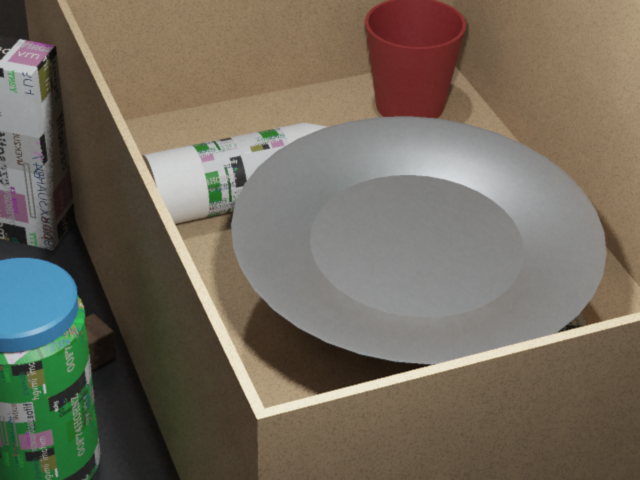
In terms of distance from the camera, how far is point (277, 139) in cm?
120.3

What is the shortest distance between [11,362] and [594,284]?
39.4 cm

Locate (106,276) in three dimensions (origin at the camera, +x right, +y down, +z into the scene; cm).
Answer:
(-16.2, 2.8, 112.0)

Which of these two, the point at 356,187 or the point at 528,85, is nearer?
the point at 356,187

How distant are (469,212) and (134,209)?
0.872 ft

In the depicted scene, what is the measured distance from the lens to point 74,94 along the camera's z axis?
1078 millimetres

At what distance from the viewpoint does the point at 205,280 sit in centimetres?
115.6

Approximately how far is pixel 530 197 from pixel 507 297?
0.11 meters

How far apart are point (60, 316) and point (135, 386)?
0.596 ft

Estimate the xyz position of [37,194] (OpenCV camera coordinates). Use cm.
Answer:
(-22.0, -3.6, 115.3)

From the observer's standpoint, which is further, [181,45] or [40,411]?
[181,45]

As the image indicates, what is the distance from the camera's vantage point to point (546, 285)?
3.329ft

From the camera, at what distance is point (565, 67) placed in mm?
1197

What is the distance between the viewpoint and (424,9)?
1333 mm

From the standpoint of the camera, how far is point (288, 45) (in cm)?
134.2

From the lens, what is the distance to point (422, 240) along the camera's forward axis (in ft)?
3.46

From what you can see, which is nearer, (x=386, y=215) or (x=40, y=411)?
(x=40, y=411)
